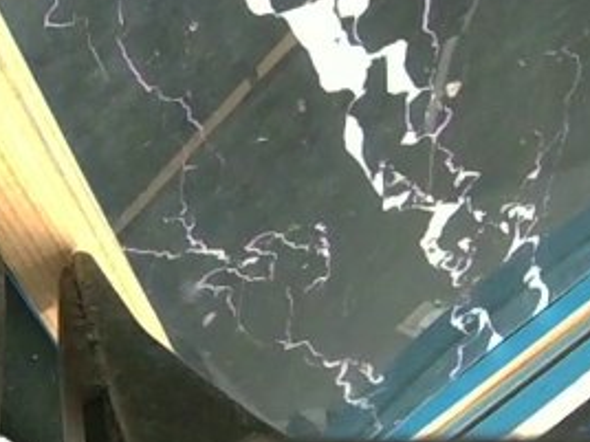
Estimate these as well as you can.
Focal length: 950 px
In terms of distance to the camera, which is greater: the surface at (263, 38) or the surface at (212, 269)? Answer in a sentence. -> In terms of distance to the camera, between the surface at (263, 38) and the surface at (212, 269) the larger belongs to the surface at (212, 269).
distance camera the surface at (337, 126)
Use centimeters. No need to be exact. Answer in a sentence. -> The camera depth at the surface at (337, 126) is 20 centimetres.
Find the depth of the surface at (104, 62). Use centimeters. No need to be exact. Answer in a sentence. -> Seen from the camera, the surface at (104, 62) lies at a depth of 15 centimetres.
How far away from the viewer does the surface at (95, 293) sit (centimeters)? No need to be exact. Answer in a sentence. -> Looking through the camera, the surface at (95, 293) is about 12 centimetres away.
Give the depth of the surface at (164, 300) relative to the camera. Use centimeters. No need to be exact. Answer in a sentence. -> The surface at (164, 300) has a depth from the camera of 20 centimetres.
Checking: how far is the surface at (445, 157) from my camera right now (centimeters)? No need to be exact. Answer in a sentence. -> From the viewpoint of this photo, the surface at (445, 157) is 23 centimetres away.
